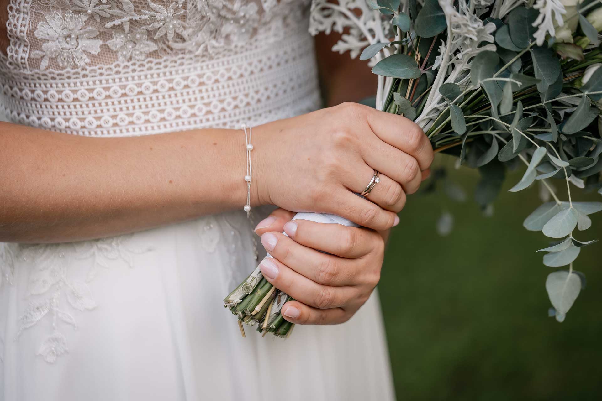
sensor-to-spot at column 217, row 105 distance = 49.7 cm
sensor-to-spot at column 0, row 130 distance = 42.9 cm
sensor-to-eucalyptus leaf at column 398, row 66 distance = 42.2 cm
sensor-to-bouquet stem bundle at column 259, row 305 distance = 44.5 cm
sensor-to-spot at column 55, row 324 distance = 46.4 cm
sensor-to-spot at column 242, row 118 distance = 51.2 cm
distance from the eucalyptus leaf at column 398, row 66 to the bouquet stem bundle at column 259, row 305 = 18.1 cm
